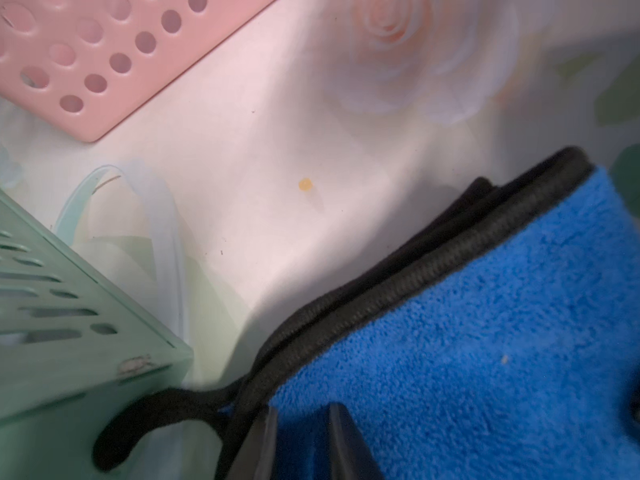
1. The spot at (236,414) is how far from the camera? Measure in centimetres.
The depth is 8.4 centimetres.
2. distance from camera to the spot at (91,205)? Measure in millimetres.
The depth is 133 millimetres.
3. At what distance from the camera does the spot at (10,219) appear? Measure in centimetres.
Its depth is about 12.8 centimetres.
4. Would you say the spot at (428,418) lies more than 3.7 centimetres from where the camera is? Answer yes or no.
yes
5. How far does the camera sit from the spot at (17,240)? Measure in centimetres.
11.4 centimetres, roughly.
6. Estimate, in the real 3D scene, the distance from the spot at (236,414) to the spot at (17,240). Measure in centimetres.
Roughly 12.6 centimetres.
